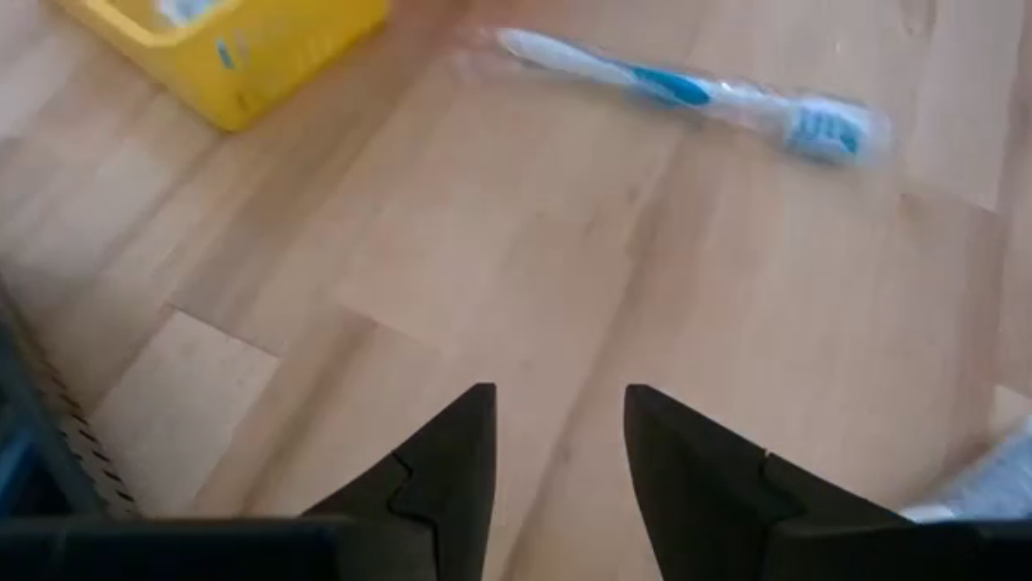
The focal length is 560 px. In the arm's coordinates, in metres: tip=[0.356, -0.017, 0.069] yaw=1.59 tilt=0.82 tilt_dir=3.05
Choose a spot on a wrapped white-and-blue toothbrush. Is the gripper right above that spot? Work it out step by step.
Wrapped white-and-blue toothbrush: pixel (681, 87)
Going straight down, the gripper lands at: (518, 482)
Gap right in the image ≈ 0.066 m
Gap up in the image ≈ 0.156 m
Image right, in the arm's axes = (cos(yaw), sin(yaw)) = (cos(1.59), sin(1.59)) = (-0.019, 1.000)
Image up, in the arm's axes = (-sin(yaw), cos(yaw)) = (-1.000, -0.019)
Move = gap right · image right + gap up · image up = 0.066 · (-0.019, 1.000) + 0.156 · (-1.000, -0.019) = (-0.157, 0.063) m
Goal = tip + move = (0.356, -0.017) + (-0.157, 0.063) = (0.199, 0.046) m
Distance to move = √((-0.157)² + 0.063²) = 0.169 m
Lined up (within 0.02 m)? 0.169 ≥ 0.02, so no
